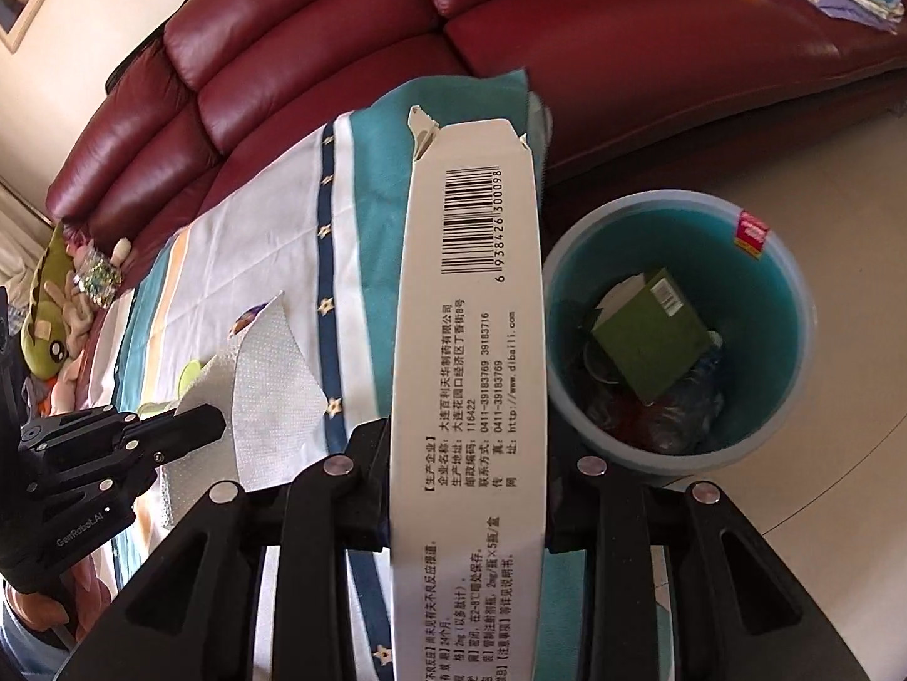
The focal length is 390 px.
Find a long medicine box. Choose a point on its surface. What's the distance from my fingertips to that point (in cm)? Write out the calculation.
Where the fingertips would meet: at (468, 404), depth: about 12.9 cm
Long medicine box: at (471, 371), depth: about 8.5 cm
Ahead = object depth - fingertip depth = 8.5 - 12.9 = -4.4 cm
Right of the fingertips: about 0.0 cm
Down from the fingertips: about -2.0 cm
Distance = sqrt(ahead^2 + right^2 + down^2) = sqrt((-4.4)^2 + 0.0^2 + (-2.0)^2) = 4.8 cm
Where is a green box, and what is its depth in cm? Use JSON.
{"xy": [650, 333], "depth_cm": 32.7}
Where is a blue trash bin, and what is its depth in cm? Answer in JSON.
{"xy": [778, 270], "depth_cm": 23.8}
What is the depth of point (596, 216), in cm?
31.2
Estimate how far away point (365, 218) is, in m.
0.34
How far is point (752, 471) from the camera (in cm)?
46.9
